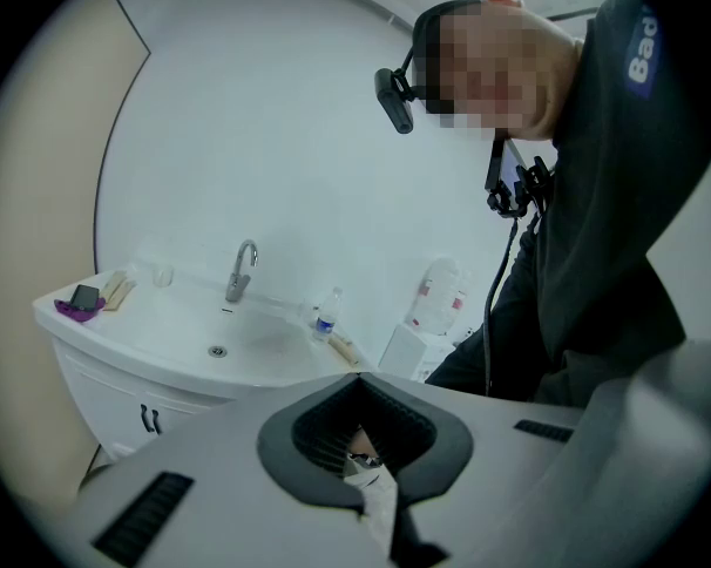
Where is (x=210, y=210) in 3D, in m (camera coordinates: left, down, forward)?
(0.555, -0.286, 0.543)

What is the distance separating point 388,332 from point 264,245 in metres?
0.847

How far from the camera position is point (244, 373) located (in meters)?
0.483

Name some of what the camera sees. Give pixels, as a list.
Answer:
- sink (181, 342)

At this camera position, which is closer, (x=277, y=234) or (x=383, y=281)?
(x=277, y=234)

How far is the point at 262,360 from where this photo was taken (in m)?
0.567

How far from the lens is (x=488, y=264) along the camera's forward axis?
4.457 ft

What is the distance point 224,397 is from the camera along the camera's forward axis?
285 millimetres

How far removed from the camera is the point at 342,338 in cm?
67.3

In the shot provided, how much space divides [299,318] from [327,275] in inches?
9.32

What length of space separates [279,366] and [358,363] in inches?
11.23

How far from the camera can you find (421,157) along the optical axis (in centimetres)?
83.7

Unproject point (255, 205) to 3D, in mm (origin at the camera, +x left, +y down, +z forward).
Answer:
(394, -309, 613)

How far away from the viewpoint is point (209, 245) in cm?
57.6

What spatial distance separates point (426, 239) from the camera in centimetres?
99.7

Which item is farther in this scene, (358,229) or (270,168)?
(358,229)

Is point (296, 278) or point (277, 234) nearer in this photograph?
point (277, 234)

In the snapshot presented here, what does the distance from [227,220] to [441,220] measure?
112.6 centimetres
